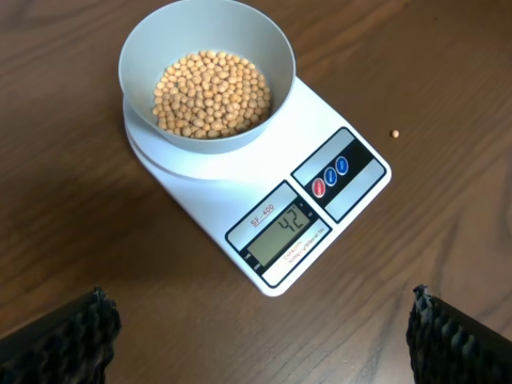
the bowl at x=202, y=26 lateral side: Left
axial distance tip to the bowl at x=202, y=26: 23.4 centimetres
